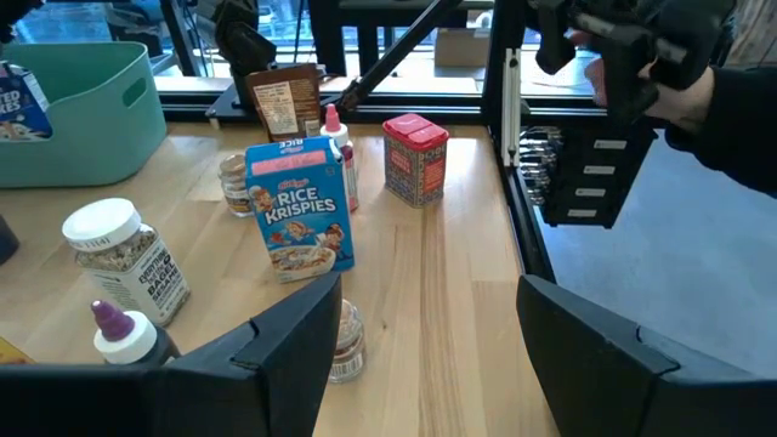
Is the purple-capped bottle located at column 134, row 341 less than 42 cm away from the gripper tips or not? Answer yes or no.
Yes.
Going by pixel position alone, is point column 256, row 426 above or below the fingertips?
Below.
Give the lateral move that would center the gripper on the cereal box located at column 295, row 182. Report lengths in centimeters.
8.5 cm left.
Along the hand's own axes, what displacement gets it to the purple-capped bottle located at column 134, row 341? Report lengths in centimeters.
15.5 cm left, 8.2 cm down, 8.5 cm forward.
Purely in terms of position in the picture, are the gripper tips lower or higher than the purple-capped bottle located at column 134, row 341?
Higher.
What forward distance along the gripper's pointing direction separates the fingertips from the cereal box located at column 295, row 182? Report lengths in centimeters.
19.9 cm.
